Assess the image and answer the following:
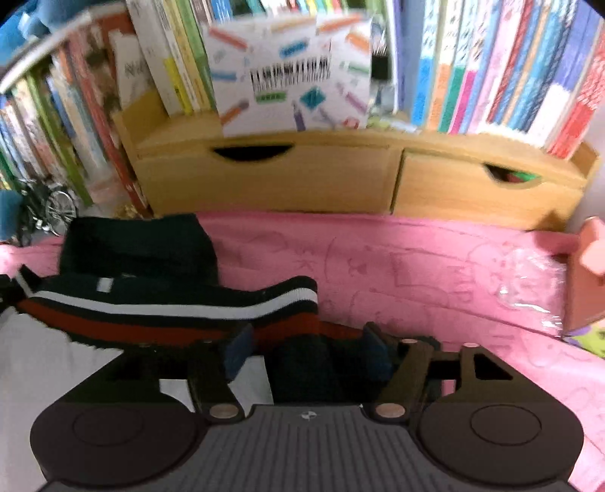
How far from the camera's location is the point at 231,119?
190mm

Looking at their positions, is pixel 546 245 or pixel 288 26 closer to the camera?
pixel 288 26

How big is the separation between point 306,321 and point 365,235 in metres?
0.112

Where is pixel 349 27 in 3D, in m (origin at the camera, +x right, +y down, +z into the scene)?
(0.025, -0.151, 0.139)

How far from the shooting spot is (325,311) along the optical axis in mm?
201

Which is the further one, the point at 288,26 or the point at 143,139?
the point at 143,139

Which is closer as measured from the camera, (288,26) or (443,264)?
(288,26)

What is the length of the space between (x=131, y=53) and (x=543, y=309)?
43.9 centimetres

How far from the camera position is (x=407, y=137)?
0.200 meters

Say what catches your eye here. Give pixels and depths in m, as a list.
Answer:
- plastic bag (529, 280): 0.206 m

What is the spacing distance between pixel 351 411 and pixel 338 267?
17.1cm

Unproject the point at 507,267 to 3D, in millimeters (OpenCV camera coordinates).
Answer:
(177, 5, 217)

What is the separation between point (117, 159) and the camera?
0.710 feet

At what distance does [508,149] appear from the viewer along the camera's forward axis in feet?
0.669

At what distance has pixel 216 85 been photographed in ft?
0.547

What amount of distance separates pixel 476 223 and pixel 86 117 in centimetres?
41.9

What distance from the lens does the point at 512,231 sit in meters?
0.243

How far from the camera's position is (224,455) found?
41 millimetres
